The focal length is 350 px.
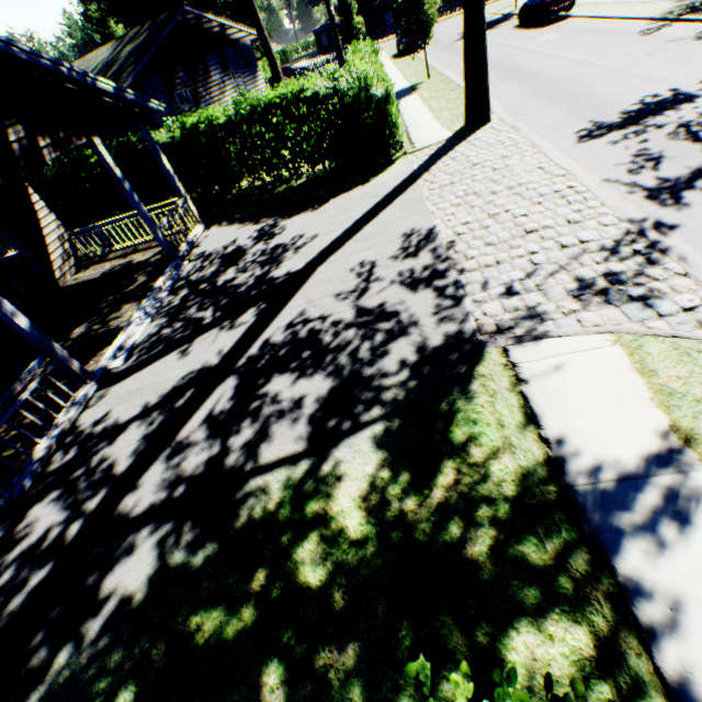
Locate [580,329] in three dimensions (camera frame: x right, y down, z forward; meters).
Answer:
(3.23, -0.30, 4.94)

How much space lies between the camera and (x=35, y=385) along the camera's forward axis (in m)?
6.30

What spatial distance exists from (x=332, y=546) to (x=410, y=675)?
2687 millimetres

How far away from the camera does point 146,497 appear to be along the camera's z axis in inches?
200

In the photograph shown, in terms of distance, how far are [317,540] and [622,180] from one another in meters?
9.13

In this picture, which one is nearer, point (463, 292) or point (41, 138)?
point (463, 292)

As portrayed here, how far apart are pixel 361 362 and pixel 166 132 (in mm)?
13132

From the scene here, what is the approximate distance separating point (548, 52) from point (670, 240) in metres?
18.1

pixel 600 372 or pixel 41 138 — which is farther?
pixel 41 138

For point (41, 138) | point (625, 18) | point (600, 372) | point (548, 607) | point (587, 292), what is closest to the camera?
point (548, 607)

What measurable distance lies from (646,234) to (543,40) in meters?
21.6

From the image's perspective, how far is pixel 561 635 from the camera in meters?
2.93

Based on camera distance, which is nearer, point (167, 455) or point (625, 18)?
point (167, 455)

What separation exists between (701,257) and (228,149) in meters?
13.8

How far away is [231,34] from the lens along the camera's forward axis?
876 inches

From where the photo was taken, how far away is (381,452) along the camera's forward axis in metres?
4.57

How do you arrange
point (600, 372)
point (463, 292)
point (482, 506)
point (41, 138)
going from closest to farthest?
1. point (482, 506)
2. point (600, 372)
3. point (463, 292)
4. point (41, 138)

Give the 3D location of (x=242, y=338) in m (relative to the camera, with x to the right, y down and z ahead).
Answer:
(-2.23, -0.26, 7.25)

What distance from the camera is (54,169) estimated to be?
1566cm

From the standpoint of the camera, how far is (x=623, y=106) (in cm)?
1018

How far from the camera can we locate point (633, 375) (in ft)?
13.9

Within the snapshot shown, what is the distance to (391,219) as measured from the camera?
30.2 ft

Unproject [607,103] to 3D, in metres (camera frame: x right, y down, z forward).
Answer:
(7.80, -7.54, 10.70)
